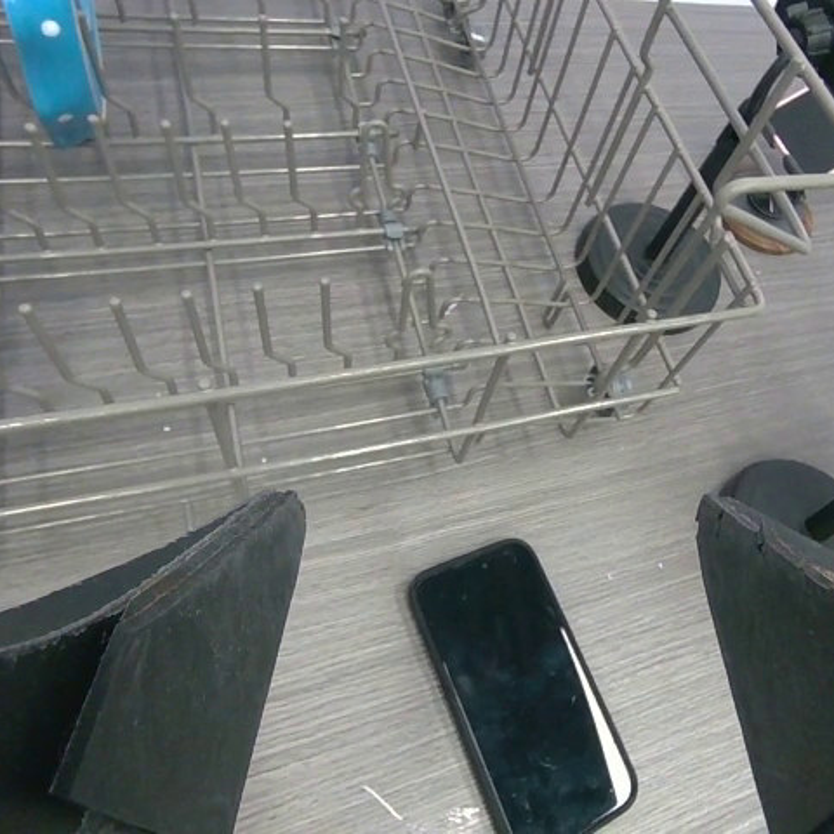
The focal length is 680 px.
Measured only along the gripper's pointing direction, how far away from the fingertips is the black phone?
[1] 1.9 centimeters [2] 3.7 centimeters [3] 7.3 centimeters
2
How far should you strafe to line up with the black phone, in cm?
right 0.7 centimeters
